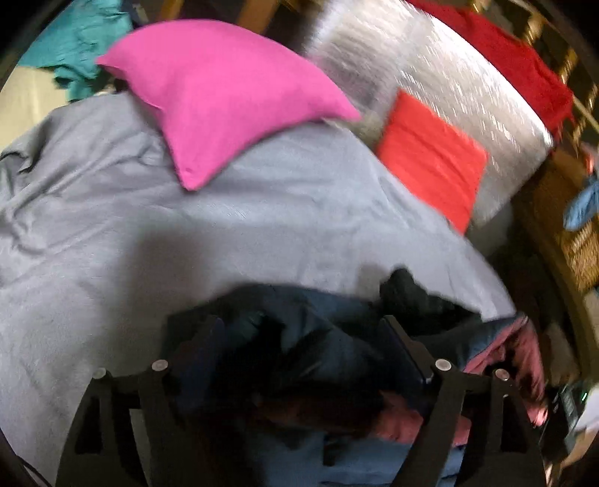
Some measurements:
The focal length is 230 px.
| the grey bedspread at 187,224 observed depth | 22 centimetres |
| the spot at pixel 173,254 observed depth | 20 centimetres |
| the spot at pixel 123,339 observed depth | 13 centimetres |
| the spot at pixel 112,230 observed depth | 17 centimetres |
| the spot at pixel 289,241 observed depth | 27 centimetres |
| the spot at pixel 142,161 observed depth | 26 centimetres |
